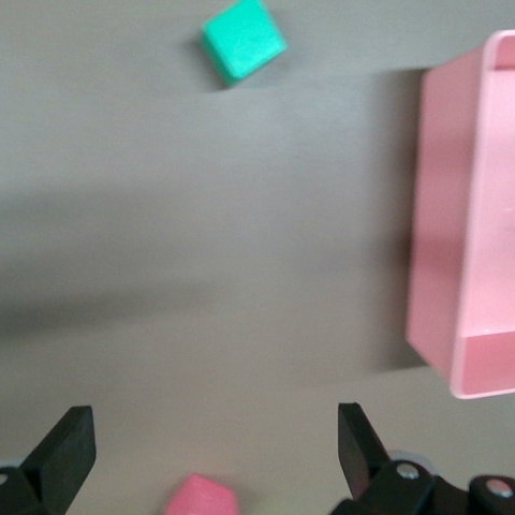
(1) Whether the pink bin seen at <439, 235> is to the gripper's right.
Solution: yes
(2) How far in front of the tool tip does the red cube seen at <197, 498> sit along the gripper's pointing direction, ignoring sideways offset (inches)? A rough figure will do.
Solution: about 11 inches
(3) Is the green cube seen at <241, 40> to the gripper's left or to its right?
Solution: right
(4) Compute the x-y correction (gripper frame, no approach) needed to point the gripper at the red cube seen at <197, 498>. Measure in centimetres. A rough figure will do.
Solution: left by 4 centimetres / down by 24 centimetres
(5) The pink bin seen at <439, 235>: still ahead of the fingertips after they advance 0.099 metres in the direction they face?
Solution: yes
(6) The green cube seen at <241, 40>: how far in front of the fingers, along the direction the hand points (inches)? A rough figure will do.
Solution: about 7 inches
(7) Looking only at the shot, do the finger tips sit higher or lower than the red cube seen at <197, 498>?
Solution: higher
